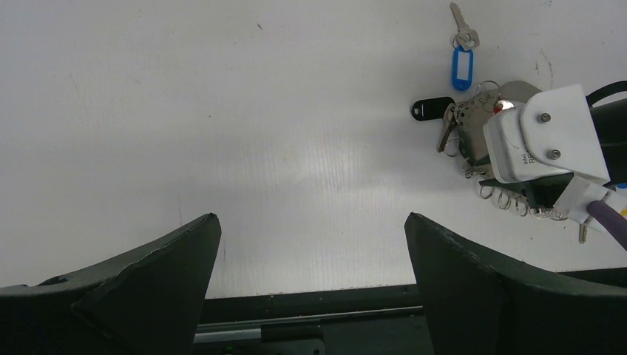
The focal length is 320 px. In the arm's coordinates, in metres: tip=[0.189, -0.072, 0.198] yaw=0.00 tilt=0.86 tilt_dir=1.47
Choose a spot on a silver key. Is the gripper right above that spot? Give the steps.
Silver key: pixel (466, 37)
Spot straight below the gripper: (295, 194)
Error right in the picture ≈ 0.183 m
Error up in the picture ≈ 0.169 m
Picture right, in the arm's axes = (cos(yaw), sin(yaw)) = (cos(0.00), sin(0.00)) = (1.000, 0.000)
Picture up, in the arm's axes = (-sin(yaw), cos(yaw)) = (0.000, 1.000)
Move = error right * picture right + error up * picture up = 0.183 * (1.000, 0.000) + 0.169 * (0.000, 1.000) = (0.183, 0.169) m
Target = tip + move = (0.189, -0.072) + (0.183, 0.169) = (0.372, 0.097) m
Distance to move = sqrt(0.183^2 + 0.169^2) = 0.249 m
Lined up (within 0.02 m)? 0.249 >= 0.02, so no
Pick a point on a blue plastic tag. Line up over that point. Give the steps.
Blue plastic tag: pixel (462, 55)
Spot straight below the gripper: (295, 194)
Error right in the picture ≈ 0.178 m
Error up in the picture ≈ 0.149 m
Picture right, in the arm's axes = (cos(yaw), sin(yaw)) = (cos(0.00), sin(0.00)) = (1.000, 0.000)
Picture up, in the arm's axes = (-sin(yaw), cos(yaw)) = (0.000, 1.000)
Move = error right * picture right + error up * picture up = 0.178 * (1.000, 0.000) + 0.149 * (0.000, 1.000) = (0.178, 0.149) m
Target = tip + move = (0.189, -0.072) + (0.178, 0.149) = (0.367, 0.077) m
Distance to move = sqrt(0.178^2 + 0.149^2) = 0.232 m
Lined up to begin with (within 0.02 m)? 0.232 >= 0.02, so no
